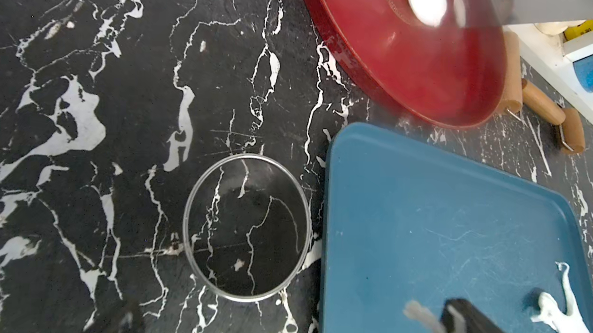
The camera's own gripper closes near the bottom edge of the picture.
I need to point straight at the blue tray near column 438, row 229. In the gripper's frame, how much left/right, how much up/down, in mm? Right by 125 millimeters and down by 103 millimeters
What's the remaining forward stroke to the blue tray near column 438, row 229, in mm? Approx. 150 millimeters
